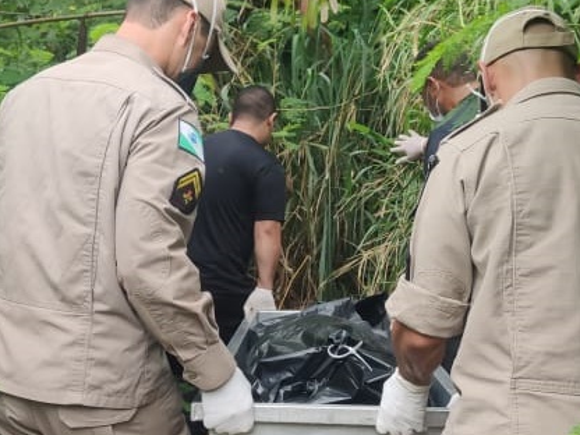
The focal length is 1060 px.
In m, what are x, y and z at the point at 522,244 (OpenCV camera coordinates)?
(0.51, 0.06, 2.38)

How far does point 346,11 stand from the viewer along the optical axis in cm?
632

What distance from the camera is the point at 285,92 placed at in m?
6.26

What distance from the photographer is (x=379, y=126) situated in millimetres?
5928

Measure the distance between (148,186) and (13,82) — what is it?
44.9 inches

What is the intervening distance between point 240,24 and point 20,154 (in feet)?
12.2

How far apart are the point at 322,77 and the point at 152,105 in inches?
132

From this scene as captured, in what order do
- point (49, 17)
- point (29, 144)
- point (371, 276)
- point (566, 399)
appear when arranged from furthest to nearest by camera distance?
point (371, 276) → point (49, 17) → point (29, 144) → point (566, 399)

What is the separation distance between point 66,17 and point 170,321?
1.32 m

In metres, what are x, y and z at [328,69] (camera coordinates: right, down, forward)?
(0.21, -0.85, 6.15)

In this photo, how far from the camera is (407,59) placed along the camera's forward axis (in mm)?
5560

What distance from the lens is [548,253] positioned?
2355mm

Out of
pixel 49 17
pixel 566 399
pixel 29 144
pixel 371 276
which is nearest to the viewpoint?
pixel 566 399

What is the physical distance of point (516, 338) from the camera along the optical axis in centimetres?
236

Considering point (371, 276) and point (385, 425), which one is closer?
point (385, 425)

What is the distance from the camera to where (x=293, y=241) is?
19.7ft

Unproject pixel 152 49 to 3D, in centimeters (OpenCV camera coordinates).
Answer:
(-39, -47, 296)

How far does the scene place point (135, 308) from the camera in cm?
273

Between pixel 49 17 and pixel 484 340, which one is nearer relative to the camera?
pixel 484 340

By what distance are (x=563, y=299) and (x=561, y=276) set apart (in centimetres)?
5

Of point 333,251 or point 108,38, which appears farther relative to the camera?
point 333,251

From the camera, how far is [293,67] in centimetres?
614

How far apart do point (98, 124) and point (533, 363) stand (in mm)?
1223
